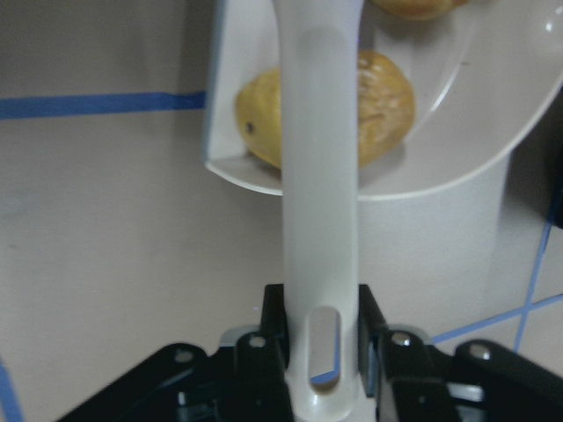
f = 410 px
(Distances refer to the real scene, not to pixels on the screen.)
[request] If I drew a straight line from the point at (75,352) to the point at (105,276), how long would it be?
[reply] Approximately 54mm.
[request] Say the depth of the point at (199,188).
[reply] About 248mm.
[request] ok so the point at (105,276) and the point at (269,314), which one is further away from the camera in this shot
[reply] The point at (105,276) sits farther back.
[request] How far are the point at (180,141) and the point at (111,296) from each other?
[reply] Somewhere around 103mm.
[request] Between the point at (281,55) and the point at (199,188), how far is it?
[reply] Looks like 136mm.
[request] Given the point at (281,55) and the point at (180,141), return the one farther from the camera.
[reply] The point at (180,141) is the more distant one.
